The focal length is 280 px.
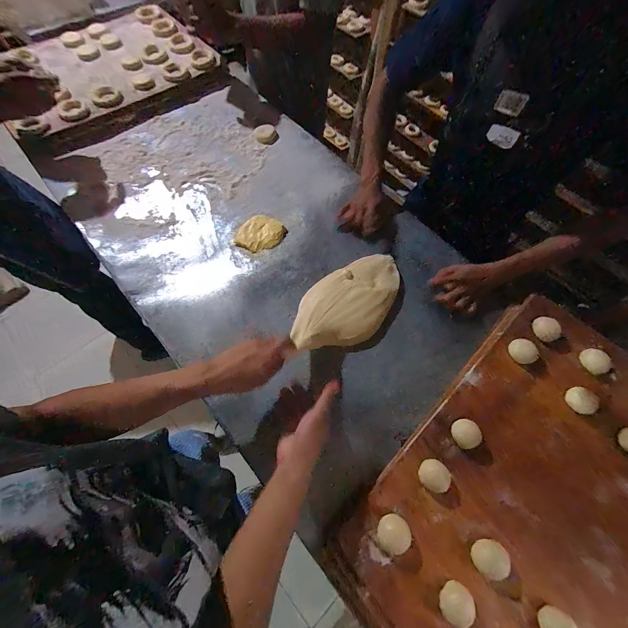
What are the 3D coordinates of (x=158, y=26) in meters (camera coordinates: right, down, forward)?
(-0.493, -0.914, 0.878)

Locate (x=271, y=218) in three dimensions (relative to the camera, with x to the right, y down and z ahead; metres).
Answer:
(-0.102, -0.229, 0.659)

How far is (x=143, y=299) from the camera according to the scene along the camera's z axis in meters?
0.57

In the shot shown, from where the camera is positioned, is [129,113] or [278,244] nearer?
[278,244]

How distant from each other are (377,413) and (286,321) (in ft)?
0.83

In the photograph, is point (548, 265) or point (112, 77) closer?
point (548, 265)

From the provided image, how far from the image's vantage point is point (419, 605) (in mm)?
374

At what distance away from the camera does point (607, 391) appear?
0.50m

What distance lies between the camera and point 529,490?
43.6 centimetres

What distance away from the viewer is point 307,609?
1145mm

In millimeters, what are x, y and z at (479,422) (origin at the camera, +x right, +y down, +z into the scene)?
(284, 186, 474)

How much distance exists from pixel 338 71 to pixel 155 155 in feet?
4.18

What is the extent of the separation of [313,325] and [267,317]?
121mm

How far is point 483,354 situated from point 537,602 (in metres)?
0.35

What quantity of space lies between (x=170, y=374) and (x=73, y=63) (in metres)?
1.07

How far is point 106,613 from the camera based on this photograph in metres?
0.19

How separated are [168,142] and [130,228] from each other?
0.30 m

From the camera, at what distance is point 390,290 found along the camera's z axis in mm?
575

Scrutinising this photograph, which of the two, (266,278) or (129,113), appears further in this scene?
(129,113)

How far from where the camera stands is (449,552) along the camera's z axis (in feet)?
1.30

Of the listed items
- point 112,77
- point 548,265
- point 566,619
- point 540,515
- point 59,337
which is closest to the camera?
point 566,619

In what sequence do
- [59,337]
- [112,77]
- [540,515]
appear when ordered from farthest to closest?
[59,337], [112,77], [540,515]

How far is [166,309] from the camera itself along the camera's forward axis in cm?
56.4
